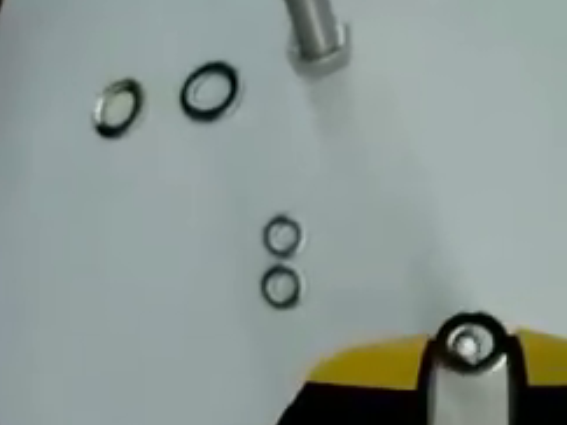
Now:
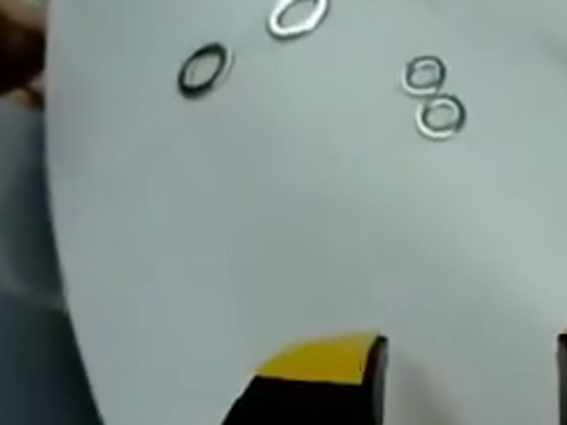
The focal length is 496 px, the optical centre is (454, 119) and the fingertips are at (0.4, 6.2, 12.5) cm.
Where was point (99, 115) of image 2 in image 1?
[26, 98]
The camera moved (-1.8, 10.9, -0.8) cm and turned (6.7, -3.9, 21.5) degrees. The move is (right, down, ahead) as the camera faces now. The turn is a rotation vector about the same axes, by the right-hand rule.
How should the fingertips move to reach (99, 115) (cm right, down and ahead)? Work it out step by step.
Match in image 1: (26, 98)
Lens distortion: too large to triangulate
Depth by eye ≈ 24.1 cm
Right of the camera ≈ -21.3 cm
Down from the camera ≈ -0.3 cm
Offset = (right, down, depth) - fingertips = (-21.3, -0.3, 24.1) - (0.4, 6.2, 12.5) = (-21.7, -6.5, 11.6) cm
If I closed now, would that point be between the fingertips? no
